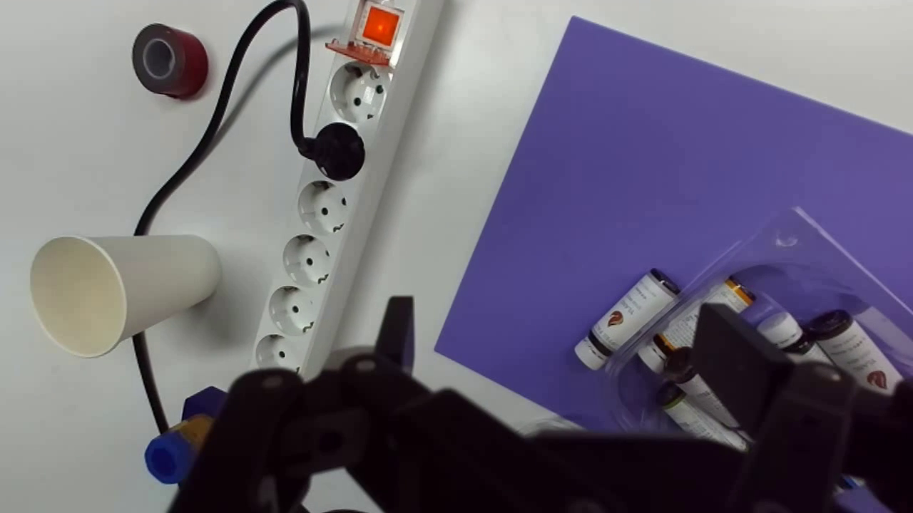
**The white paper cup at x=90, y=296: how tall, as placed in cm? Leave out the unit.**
10.6

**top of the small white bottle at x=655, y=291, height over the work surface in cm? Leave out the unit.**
2.7

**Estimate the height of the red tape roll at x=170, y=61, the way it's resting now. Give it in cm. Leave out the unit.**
2.4

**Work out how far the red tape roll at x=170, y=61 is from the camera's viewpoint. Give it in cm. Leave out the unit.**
40.4

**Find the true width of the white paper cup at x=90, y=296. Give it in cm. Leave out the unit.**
7.4

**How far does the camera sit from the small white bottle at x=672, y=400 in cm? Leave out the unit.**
34.1

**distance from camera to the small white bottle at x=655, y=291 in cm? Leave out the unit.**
33.3

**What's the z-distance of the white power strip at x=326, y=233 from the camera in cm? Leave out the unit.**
38.2

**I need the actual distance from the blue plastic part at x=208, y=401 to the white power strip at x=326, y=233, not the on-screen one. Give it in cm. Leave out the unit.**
19.1

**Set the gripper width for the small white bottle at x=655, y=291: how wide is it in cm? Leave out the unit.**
2.2

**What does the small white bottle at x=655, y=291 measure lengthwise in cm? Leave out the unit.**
7.9

